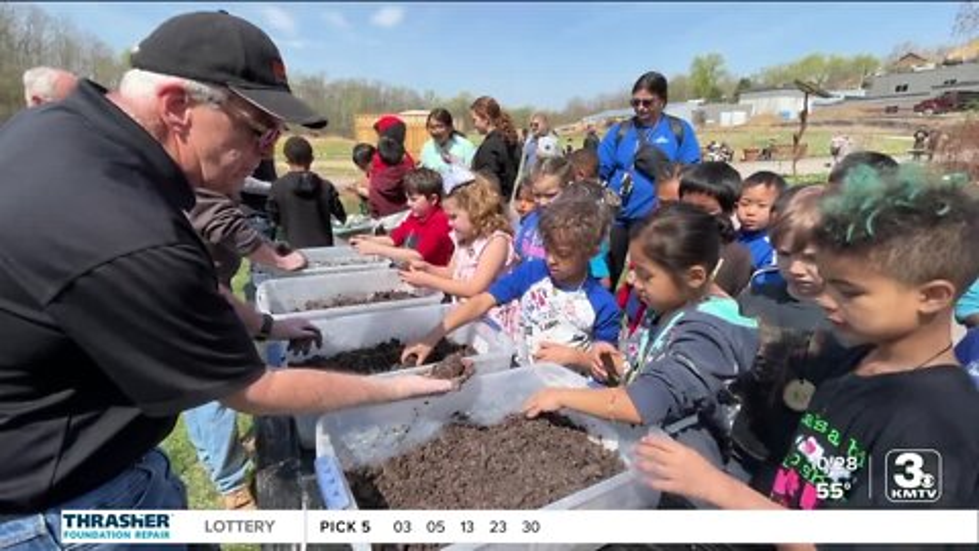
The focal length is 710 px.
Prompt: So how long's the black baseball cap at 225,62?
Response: Approximately 10.9 inches.

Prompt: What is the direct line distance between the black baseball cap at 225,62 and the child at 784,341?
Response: Approximately 43.2 inches.

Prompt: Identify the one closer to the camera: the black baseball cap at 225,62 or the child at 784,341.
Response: The black baseball cap.

